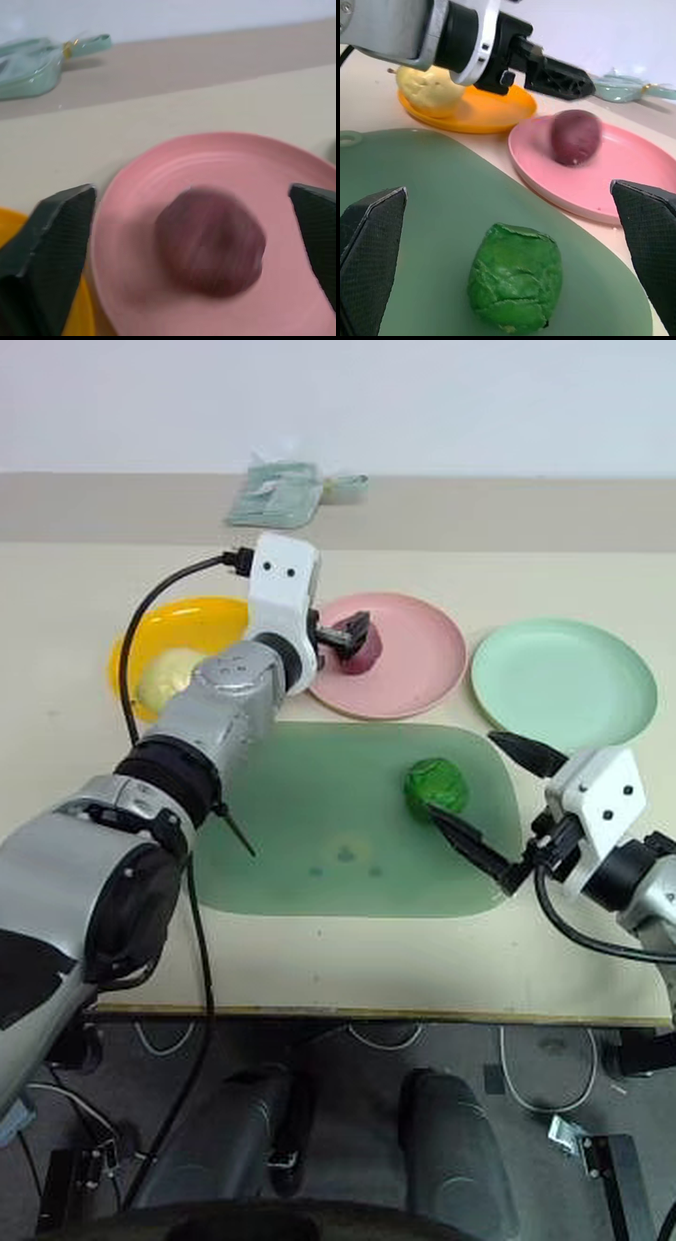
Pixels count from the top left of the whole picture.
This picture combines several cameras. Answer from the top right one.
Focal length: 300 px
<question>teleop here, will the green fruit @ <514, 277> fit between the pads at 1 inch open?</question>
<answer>No.</answer>
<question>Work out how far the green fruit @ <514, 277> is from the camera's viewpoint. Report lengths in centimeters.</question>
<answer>Maybe 15 centimeters.</answer>
